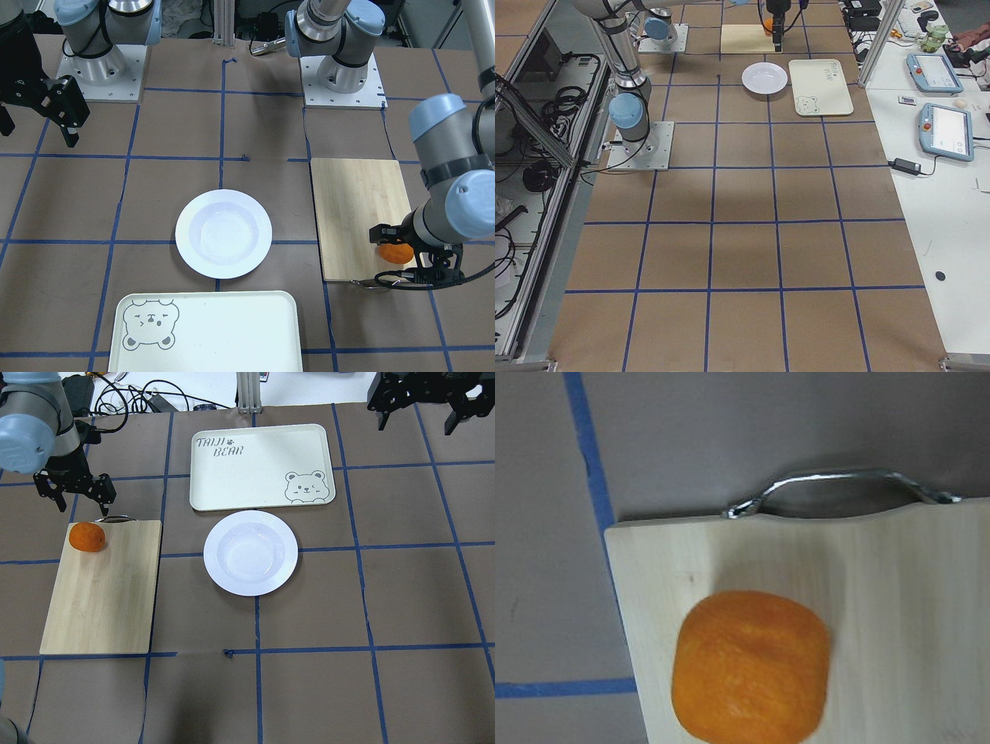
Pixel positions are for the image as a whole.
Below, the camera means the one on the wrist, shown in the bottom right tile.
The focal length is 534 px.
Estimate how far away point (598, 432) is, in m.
0.260
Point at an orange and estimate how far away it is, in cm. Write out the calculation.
Location: (751, 670)
Endpoints: (674, 662), (827, 681)
Size in the image = √((827 − 674)² + (681 − 662)²) = 154 px
Physical size ≈ 6.6 cm
Distance from the camera = focal length × physical size / size in the image = 534 × 6.6 / 154 = 22.9 cm
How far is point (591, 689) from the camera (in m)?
0.312
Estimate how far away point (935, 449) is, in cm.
24.3
